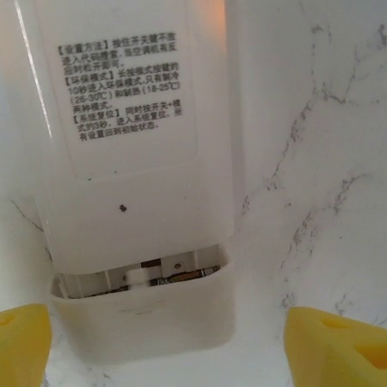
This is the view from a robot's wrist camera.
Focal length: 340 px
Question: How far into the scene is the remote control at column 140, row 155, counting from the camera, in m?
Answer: Maybe 0.082 m.

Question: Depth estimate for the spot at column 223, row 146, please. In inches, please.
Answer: Estimated at 3.5 in.

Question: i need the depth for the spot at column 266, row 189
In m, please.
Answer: The camera is 0.118 m from the spot at column 266, row 189.

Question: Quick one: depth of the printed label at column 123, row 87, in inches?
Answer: It's about 3.0 in away.

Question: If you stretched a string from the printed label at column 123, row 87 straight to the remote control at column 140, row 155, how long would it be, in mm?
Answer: Close to 17 mm.

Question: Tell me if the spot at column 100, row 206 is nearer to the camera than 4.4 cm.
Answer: nope

